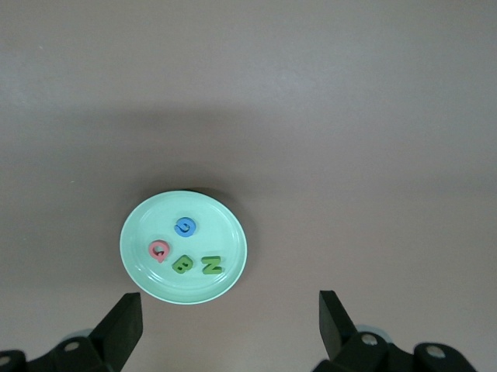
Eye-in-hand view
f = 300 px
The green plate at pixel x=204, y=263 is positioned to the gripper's left.
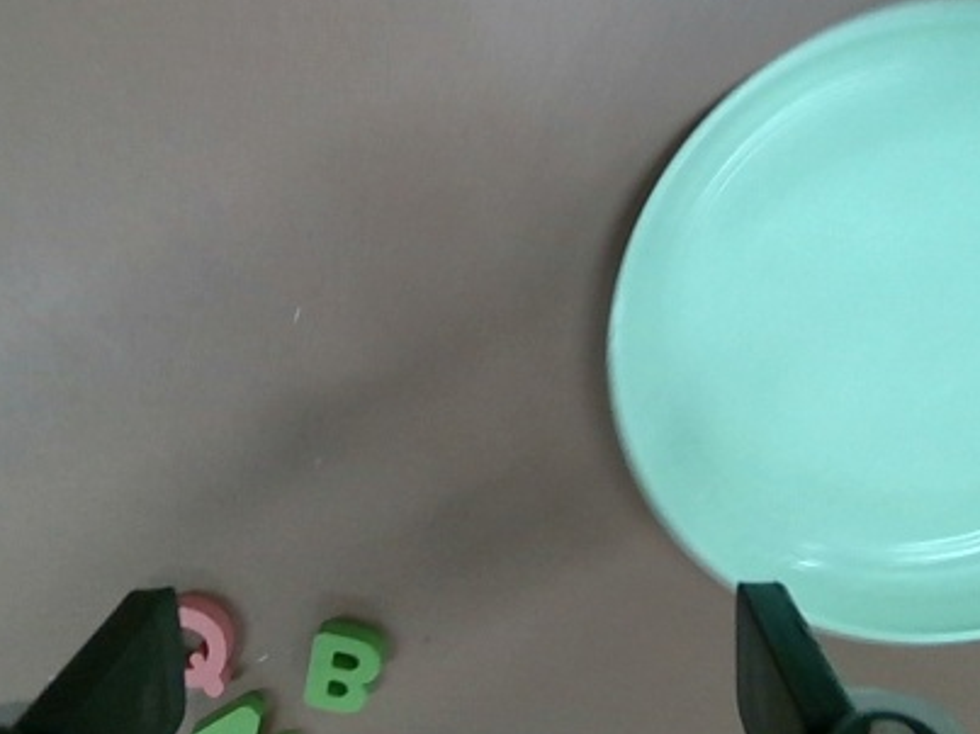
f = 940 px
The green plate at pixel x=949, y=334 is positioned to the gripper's right.
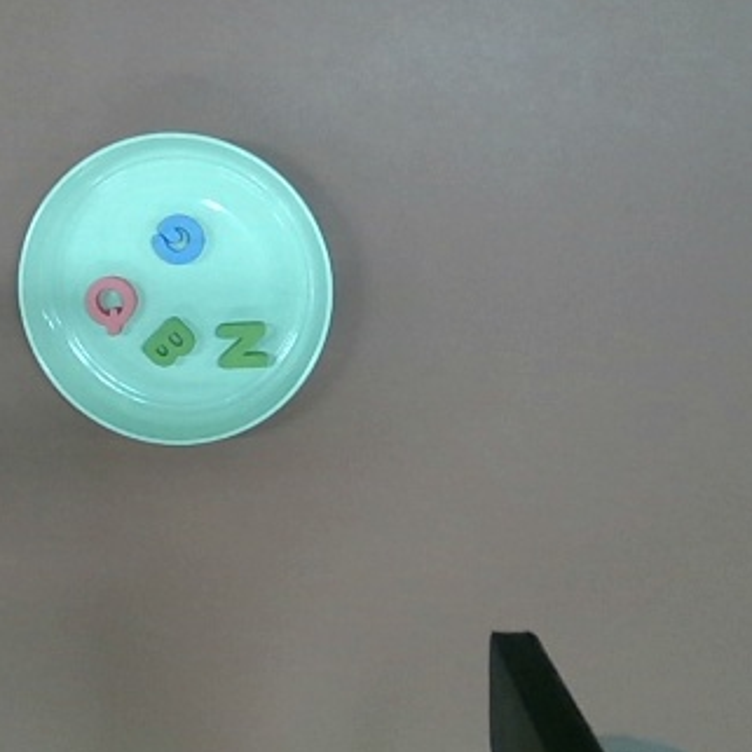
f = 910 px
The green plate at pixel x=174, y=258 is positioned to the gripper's left.
